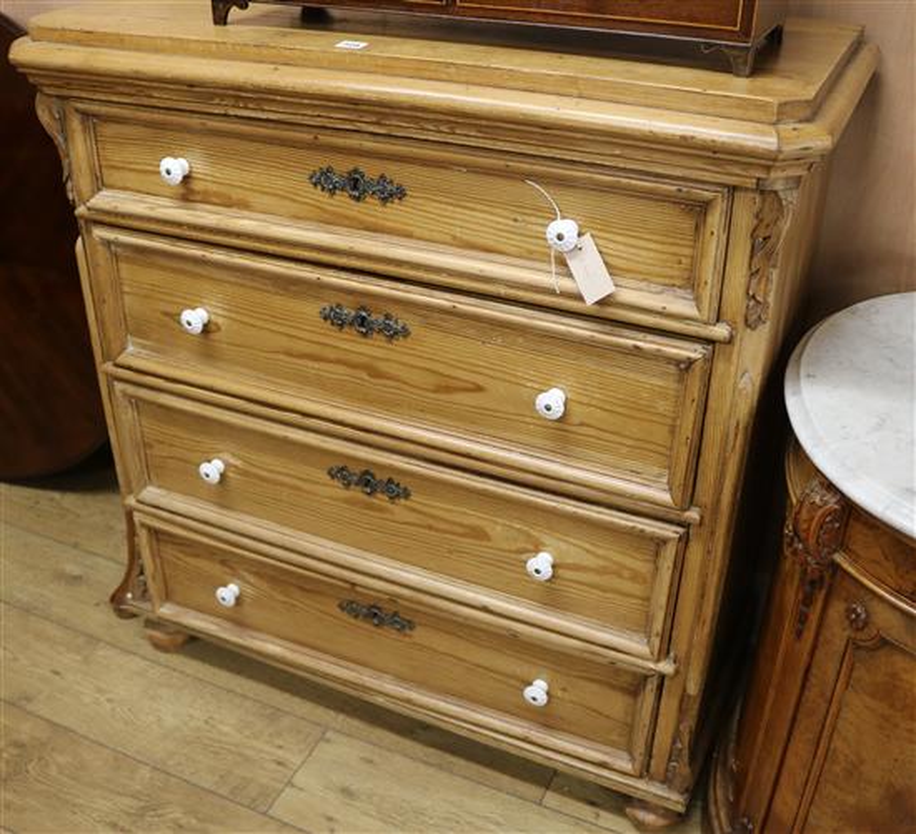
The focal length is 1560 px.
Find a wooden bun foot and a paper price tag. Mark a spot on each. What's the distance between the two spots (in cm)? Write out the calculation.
Wooden bun foot: pixel (652, 814), depth ≈ 257.5 cm
Paper price tag: pixel (590, 270), depth ≈ 210.0 cm
Gap across the image ≈ 86.7 cm
Depth gap = 257.5 − 210.0 = 47.5 cm
Distance = √(gap across the image² + depth gap²) = √(86.7² + 47.5²) = 98.9 cm
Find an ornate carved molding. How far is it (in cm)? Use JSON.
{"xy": [815, 540], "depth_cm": 209.0}
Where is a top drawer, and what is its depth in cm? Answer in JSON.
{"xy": [422, 208], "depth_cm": 219.0}
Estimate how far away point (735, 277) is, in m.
2.047
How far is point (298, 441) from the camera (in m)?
2.487
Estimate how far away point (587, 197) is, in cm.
208.1
